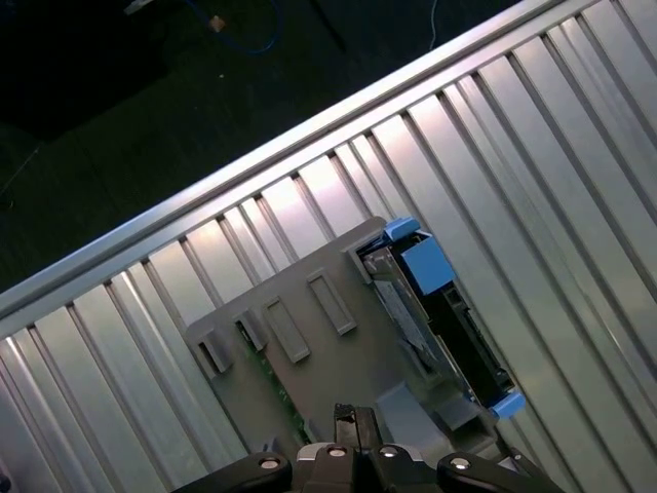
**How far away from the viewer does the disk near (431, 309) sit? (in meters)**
0.220 m

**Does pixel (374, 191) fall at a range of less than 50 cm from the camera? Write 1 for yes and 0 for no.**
1

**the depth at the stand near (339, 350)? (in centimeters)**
36.0 cm

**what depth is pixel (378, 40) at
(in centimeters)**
123.8 cm

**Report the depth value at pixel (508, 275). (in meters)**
0.376 m

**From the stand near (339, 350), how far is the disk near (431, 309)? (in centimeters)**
15.8 cm

